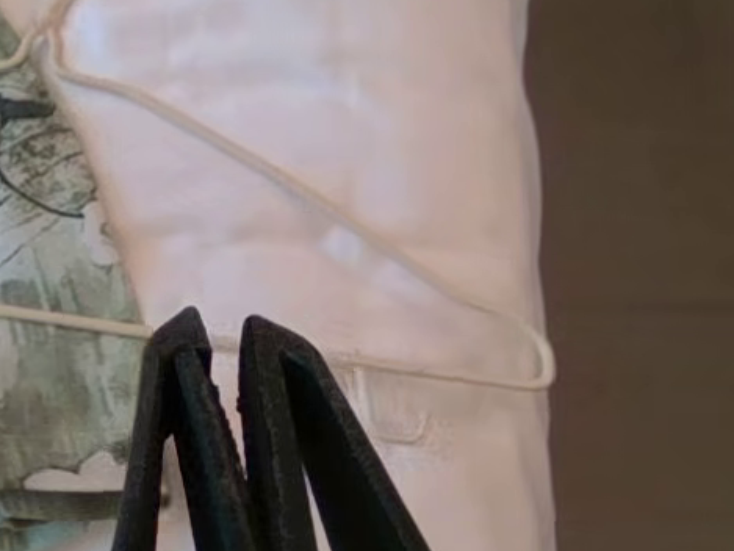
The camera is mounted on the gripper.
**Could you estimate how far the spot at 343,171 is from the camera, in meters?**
0.392

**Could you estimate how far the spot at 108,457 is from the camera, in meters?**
0.302

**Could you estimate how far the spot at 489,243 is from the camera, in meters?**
0.400

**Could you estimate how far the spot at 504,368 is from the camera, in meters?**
0.381

